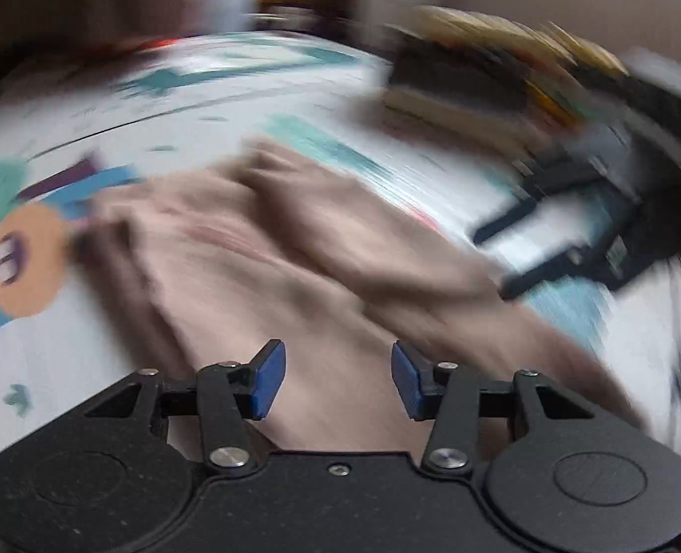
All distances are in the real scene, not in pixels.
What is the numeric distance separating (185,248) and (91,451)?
221 mm

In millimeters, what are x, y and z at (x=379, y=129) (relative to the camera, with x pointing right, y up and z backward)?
(63, 237, -562)

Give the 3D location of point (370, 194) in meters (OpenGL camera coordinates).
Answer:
(0.028, 0.075, -0.334)

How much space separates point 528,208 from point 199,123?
448mm

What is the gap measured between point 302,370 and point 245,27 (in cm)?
137.4

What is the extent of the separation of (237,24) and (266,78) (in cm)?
65.7

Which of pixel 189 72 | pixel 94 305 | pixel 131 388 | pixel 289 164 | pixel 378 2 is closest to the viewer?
pixel 131 388

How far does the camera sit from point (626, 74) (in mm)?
442

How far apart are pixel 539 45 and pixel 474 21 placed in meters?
0.13

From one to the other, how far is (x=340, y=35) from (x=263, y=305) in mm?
1555

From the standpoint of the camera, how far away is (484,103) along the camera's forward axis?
1.774 ft

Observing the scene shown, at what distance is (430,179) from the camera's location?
0.47m

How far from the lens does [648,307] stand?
361mm

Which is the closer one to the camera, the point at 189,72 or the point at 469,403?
the point at 469,403

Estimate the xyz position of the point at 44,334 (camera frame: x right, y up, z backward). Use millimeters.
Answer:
(-218, -45, -205)

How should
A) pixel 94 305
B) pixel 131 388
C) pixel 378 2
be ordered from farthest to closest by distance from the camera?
pixel 378 2
pixel 94 305
pixel 131 388

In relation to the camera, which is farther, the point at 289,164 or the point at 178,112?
the point at 178,112

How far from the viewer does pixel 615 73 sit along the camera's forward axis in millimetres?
445

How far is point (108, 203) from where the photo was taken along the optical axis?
27.8cm

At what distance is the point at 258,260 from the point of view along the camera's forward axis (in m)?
0.26

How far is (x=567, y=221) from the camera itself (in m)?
0.47

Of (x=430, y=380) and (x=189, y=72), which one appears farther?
(x=189, y=72)

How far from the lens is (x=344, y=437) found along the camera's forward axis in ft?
0.60
